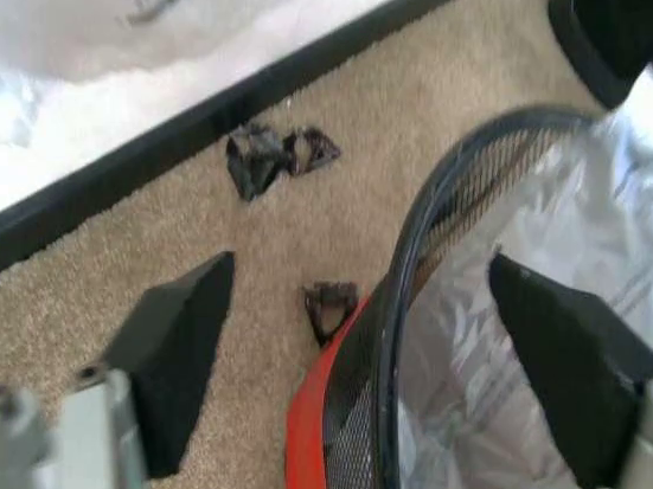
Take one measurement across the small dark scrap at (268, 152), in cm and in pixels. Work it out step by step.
Physical size ≈ 11.2 cm
Opposite edges: (229, 171), (318, 129)
Size in the image = √((318 - 229)² + (171 - 129)²) = 98 px
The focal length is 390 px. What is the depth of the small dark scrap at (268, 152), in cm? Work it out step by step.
Distance from the camera = focal length × physical size / size in the image = 390 × 11.2 / 98 = 44.6 cm
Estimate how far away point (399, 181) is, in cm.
47.8
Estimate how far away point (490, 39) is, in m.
0.607
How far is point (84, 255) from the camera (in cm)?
33.5
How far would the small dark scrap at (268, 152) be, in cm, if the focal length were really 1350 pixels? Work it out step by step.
Distance from the camera = focal length × physical size / size in the image = 1350 × 11.2 / 98 = 154.3 cm
